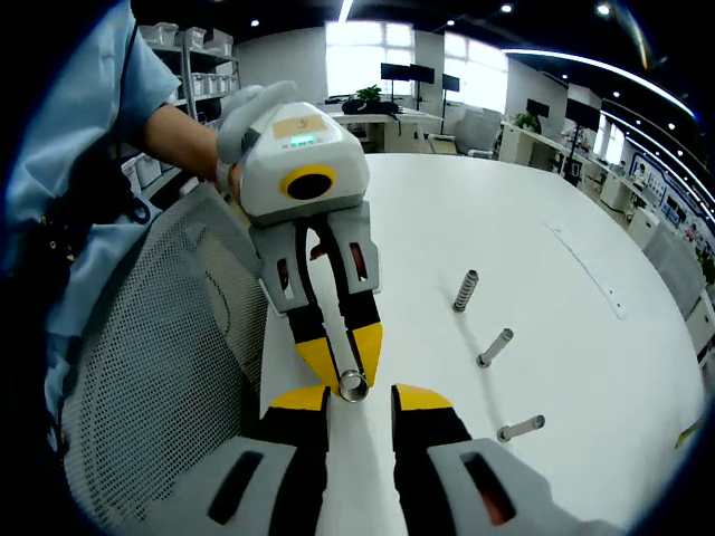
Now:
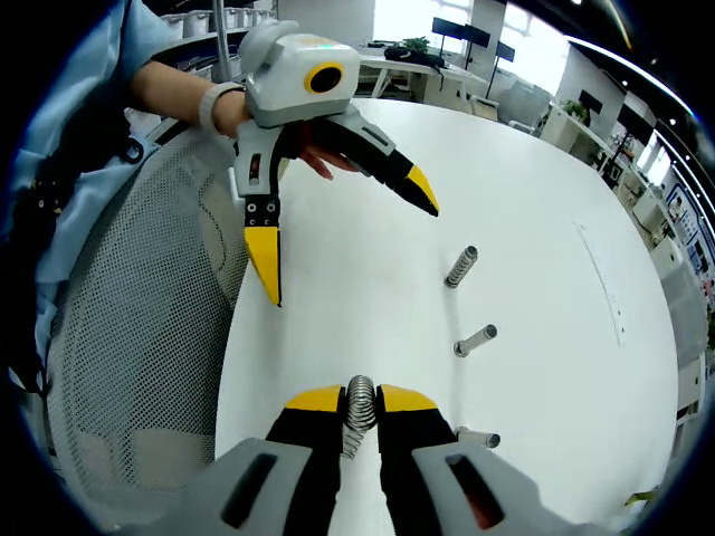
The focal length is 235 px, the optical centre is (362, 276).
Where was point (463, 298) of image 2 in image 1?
[472, 318]
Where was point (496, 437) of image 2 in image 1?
[541, 418]
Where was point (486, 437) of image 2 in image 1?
[531, 421]
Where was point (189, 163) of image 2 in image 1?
[192, 229]
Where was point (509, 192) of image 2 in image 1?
[487, 217]
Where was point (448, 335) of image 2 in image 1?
[468, 353]
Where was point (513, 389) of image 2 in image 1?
[539, 383]
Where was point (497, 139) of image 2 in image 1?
[464, 171]
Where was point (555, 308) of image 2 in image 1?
[554, 305]
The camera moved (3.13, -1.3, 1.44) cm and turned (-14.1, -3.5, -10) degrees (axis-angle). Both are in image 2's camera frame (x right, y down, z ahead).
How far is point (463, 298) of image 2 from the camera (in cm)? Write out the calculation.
Match in image 1: (472, 318)
Lens distortion: too large to triangulate
Depth by eye ≈ 24.1 cm
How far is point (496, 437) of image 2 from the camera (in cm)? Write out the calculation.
Match in image 1: (541, 418)
Lens distortion: too large to triangulate
Depth by eye ≈ 11.8 cm
